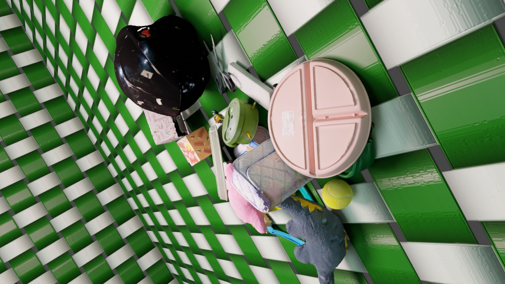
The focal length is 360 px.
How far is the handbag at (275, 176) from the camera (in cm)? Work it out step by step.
Opposite edges: (232, 163), (311, 179)
True span across the line of sight ≈ 17.7 cm
Span in the image = √((311 − 232)² + (179 − 163)²) = 81 px
Distance = focal length × true span ÷ span in the image = 360 × 17.7 ÷ 81 = 78.7 cm
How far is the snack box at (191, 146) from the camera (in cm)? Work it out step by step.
Opposite edges: (180, 150), (208, 133)
True span across the line of sight ≈ 10.9 cm
Span in the image = √((208 − 180)² + (150 − 133)²) = 33 px
Distance = focal length × true span ÷ span in the image = 360 × 10.9 ÷ 33 = 118.9 cm
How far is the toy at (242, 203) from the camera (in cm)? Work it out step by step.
Opposite edges: (224, 168), (265, 233)
True span across the line of sight ≈ 20.8 cm
Span in the image = √((265 − 224)² + (233 − 168)²) = 77 px
Distance = focal length × true span ÷ span in the image = 360 × 20.8 ÷ 77 = 97.2 cm
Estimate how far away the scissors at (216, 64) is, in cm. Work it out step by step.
Opposite edges: (210, 34), (235, 90)
True span across the line of sight ≈ 15.9 cm
Span in the image = √((235 − 210)² + (90 − 34)²) = 61 px
Distance = focal length × true span ÷ span in the image = 360 × 15.9 ÷ 61 = 93.8 cm
